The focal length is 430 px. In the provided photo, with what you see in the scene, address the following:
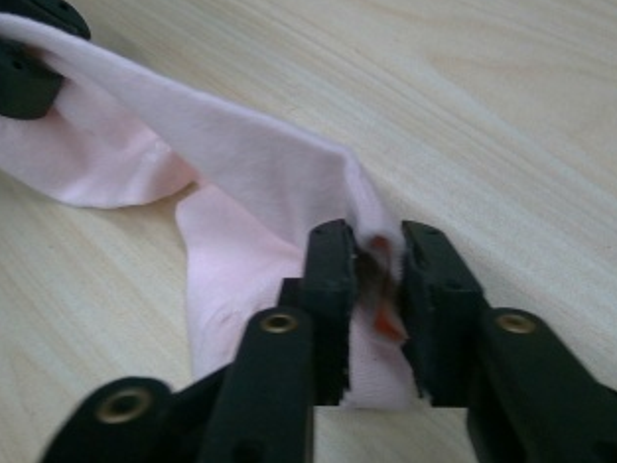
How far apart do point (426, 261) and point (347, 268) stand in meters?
0.016

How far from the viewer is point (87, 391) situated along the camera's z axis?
14.1 cm

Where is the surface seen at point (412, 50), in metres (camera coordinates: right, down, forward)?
(0.041, -0.071, 0.164)

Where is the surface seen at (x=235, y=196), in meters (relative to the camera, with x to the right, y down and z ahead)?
(-0.021, -0.011, 0.128)

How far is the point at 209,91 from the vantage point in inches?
6.90

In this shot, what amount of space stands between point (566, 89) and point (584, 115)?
12 millimetres

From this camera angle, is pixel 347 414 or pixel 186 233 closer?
pixel 347 414

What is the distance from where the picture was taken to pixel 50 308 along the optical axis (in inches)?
6.07

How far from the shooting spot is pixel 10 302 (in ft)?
0.518

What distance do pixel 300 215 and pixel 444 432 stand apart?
0.073 m

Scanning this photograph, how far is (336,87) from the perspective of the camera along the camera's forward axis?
0.164m

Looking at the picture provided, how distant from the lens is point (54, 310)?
0.504 ft

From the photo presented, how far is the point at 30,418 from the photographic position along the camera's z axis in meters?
0.142

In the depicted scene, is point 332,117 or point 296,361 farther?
point 332,117

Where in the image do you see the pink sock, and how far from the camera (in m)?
(245, 162), 0.125 m

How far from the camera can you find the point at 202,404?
64 mm

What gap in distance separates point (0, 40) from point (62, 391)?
105 millimetres

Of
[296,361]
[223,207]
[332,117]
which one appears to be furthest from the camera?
[332,117]
